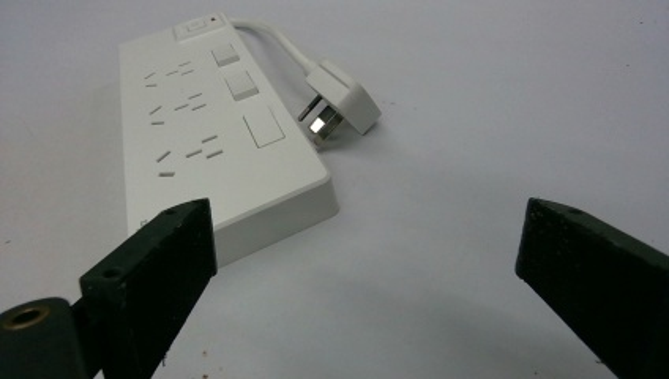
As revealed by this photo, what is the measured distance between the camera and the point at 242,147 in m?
0.16

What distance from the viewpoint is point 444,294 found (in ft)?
0.42

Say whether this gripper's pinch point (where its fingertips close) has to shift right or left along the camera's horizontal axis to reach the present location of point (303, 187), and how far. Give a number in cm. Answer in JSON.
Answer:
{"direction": "left", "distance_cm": 2.1}

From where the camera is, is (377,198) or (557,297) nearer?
(557,297)

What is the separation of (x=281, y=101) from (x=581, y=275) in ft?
0.49

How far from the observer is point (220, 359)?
0.405 ft

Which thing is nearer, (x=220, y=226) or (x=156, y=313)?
(x=156, y=313)

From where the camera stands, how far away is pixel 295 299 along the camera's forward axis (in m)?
0.14

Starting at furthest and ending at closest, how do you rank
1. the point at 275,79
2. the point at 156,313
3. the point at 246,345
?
the point at 275,79, the point at 246,345, the point at 156,313

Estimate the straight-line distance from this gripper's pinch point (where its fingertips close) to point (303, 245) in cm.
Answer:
4.8

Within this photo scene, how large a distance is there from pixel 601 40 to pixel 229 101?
9.37 inches

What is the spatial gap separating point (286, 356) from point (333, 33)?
24.1cm

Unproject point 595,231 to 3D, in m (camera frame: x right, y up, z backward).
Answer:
(0.054, -0.009, -0.071)

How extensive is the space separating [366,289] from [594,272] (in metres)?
0.08

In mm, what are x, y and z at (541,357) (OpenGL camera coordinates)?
(67, -55, -110)

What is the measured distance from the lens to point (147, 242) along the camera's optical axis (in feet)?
0.23

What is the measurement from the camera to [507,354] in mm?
112

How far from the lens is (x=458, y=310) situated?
0.12 meters

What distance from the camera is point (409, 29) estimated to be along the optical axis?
26.4 cm

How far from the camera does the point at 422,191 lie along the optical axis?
0.527ft

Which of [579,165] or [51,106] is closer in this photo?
[579,165]

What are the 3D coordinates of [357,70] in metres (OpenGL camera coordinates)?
(0.016, 0.082, -0.237)

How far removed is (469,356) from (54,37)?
0.47 m

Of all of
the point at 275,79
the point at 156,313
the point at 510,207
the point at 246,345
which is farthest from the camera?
the point at 275,79

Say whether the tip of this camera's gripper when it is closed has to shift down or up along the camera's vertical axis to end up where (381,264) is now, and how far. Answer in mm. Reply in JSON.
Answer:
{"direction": "down", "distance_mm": 24}

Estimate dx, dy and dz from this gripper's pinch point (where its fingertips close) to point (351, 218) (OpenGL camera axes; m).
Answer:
(-0.001, -0.007, -0.044)

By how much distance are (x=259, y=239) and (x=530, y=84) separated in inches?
7.01
